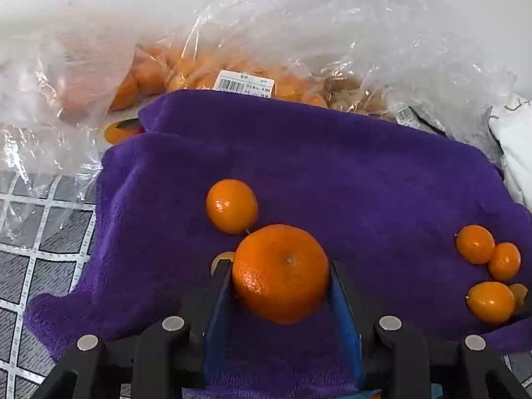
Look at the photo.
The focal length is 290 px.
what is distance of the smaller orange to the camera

About 6.6in

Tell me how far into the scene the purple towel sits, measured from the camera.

About 9.5in

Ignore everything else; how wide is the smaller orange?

About 1.2in

